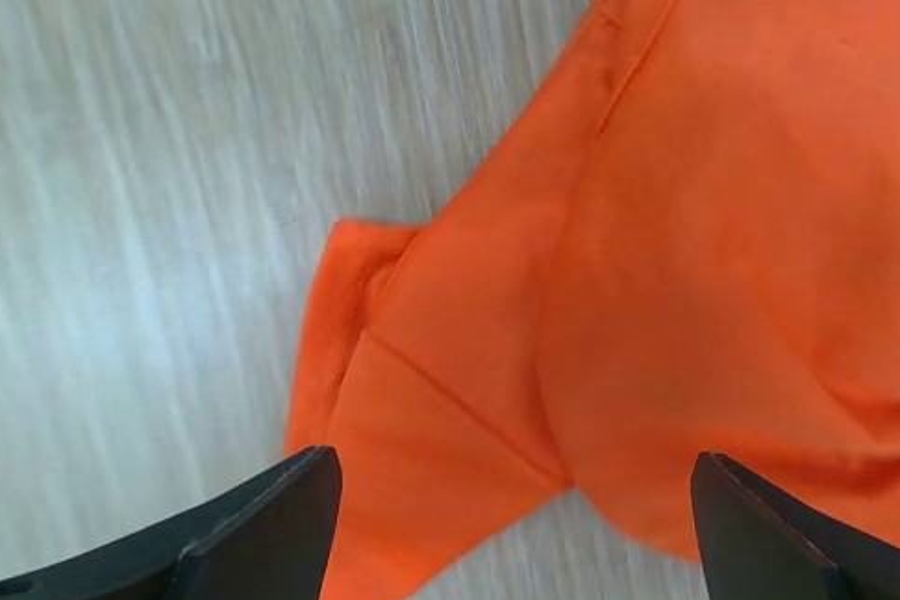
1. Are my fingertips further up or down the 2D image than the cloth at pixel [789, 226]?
Down.
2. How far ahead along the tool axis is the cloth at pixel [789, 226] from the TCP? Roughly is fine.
Approximately 6 centimeters.
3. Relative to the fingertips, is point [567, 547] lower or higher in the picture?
Lower.
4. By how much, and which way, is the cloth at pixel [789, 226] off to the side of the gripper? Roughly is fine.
7 centimeters right.
